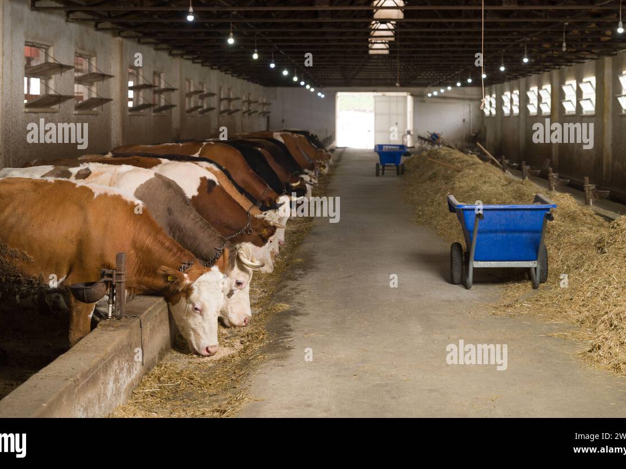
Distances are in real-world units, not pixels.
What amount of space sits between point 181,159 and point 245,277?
3.27m

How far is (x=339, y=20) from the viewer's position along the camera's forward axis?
50.5 feet

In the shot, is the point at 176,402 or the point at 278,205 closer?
the point at 176,402

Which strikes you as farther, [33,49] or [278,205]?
[33,49]

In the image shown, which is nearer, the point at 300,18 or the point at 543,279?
the point at 543,279

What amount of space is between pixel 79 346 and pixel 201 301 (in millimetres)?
1412

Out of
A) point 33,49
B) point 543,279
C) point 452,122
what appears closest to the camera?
point 543,279

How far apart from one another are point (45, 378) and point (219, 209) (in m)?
4.71

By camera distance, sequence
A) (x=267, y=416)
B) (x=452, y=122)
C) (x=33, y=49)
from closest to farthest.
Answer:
(x=267, y=416) → (x=33, y=49) → (x=452, y=122)

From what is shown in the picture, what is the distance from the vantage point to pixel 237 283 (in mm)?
7290

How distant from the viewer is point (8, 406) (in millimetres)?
3823

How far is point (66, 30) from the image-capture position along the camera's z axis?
1474 centimetres

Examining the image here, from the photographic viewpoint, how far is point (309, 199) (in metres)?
15.2

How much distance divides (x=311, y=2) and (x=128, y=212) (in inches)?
454

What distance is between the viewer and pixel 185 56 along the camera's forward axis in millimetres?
25059

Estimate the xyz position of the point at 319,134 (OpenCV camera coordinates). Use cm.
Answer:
(45, -655, 5047)

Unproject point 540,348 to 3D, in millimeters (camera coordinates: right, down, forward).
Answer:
(1878, 941, 6361)

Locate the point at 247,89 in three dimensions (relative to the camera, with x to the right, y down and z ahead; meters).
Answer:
(-3.50, -7.68, 40.86)

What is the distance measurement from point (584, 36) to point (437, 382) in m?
16.2

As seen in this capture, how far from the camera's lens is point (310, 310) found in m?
7.80

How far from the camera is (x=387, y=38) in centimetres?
2189

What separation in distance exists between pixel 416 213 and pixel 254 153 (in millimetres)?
3555

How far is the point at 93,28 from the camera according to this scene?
1624 centimetres
